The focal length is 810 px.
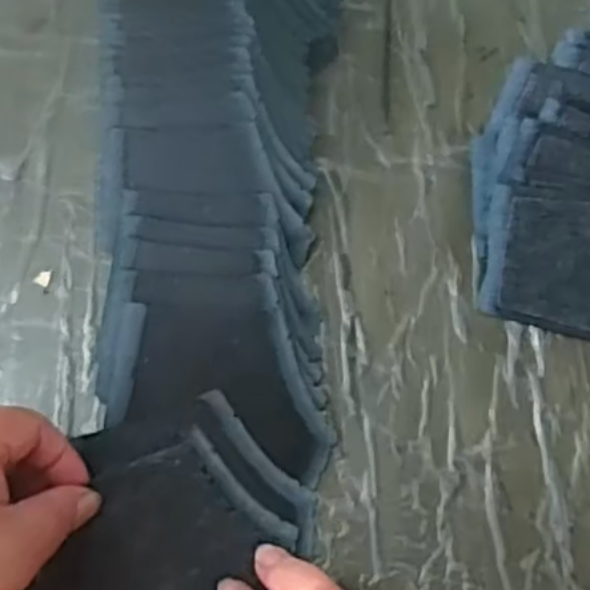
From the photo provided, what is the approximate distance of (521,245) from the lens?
15.53 inches

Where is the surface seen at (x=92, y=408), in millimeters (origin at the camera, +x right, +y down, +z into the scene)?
(-95, 51, 385)

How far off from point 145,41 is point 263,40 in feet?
0.198

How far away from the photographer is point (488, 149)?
1.343 ft

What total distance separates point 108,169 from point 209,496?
16.5cm

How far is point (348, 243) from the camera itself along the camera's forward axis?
412mm

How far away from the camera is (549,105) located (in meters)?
0.400

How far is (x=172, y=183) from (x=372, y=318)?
0.120m

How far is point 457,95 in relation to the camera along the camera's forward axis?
43.4 centimetres

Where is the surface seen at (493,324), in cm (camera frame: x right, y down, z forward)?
(9.6, 1.2, 40.1)

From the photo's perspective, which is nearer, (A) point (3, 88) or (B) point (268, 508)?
(B) point (268, 508)

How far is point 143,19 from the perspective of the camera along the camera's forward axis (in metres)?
0.399

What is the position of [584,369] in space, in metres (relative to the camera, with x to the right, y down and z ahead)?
(0.137, 0.034, 0.397)

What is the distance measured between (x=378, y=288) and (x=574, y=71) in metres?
0.149

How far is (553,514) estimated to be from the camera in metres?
0.379

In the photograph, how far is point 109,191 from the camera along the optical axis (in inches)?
15.83

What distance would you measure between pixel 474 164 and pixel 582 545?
0.183 meters

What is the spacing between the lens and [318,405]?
1.263 feet

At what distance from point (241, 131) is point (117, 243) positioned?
0.083 m

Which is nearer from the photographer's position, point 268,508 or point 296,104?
point 268,508

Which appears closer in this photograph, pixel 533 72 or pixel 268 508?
pixel 268 508
